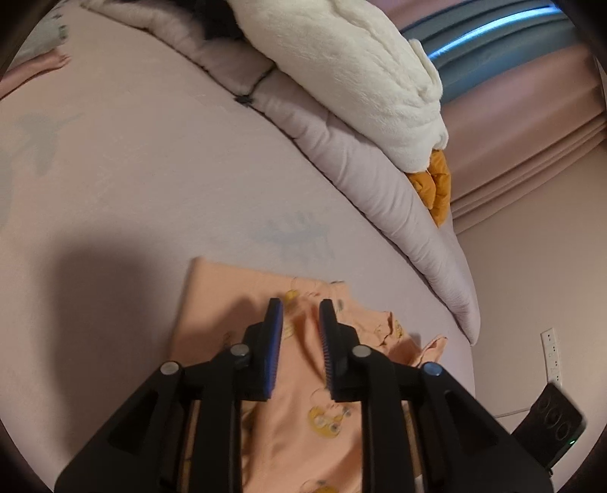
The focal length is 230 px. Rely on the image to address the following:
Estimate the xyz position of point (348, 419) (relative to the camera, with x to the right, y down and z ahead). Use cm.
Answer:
(3.8, 14.8, 15.7)

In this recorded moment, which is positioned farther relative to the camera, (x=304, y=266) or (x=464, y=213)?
(x=464, y=213)

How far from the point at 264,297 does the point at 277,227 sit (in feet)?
0.233

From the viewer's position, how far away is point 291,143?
289 mm

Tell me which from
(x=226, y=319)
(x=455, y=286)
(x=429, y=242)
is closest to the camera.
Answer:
(x=226, y=319)

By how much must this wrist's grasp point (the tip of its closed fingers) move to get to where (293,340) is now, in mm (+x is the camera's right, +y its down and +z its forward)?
(-7, 32, 27)

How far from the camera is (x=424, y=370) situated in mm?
65

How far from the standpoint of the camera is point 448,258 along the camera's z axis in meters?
0.444

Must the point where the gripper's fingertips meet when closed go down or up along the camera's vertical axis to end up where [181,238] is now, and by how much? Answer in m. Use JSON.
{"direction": "up", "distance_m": 0.041}

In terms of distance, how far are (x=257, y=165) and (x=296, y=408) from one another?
216 mm

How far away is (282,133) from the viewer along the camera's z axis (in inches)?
11.08

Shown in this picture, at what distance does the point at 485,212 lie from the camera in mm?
1164

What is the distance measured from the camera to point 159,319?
10.3 cm

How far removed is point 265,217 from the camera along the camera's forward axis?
0.198m

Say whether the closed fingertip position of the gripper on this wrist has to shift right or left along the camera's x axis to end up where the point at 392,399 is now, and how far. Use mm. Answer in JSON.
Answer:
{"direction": "right", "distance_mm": 26}

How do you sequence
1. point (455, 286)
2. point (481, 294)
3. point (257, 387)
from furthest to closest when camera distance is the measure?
point (481, 294) > point (455, 286) > point (257, 387)

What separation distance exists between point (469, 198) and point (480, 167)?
0.217 metres

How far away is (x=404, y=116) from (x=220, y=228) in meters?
0.260

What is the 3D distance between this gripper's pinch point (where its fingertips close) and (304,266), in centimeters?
8.0

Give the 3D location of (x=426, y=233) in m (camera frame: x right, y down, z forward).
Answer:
(0.222, -0.026, 0.382)

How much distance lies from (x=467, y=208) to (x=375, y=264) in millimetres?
1290

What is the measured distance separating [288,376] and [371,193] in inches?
10.65

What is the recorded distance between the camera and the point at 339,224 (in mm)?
289

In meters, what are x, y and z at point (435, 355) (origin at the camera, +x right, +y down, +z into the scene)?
(0.187, 0.154, 0.267)

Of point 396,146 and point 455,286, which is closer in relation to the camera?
point 396,146

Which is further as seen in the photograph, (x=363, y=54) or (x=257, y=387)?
(x=363, y=54)

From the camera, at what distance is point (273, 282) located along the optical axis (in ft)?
0.547
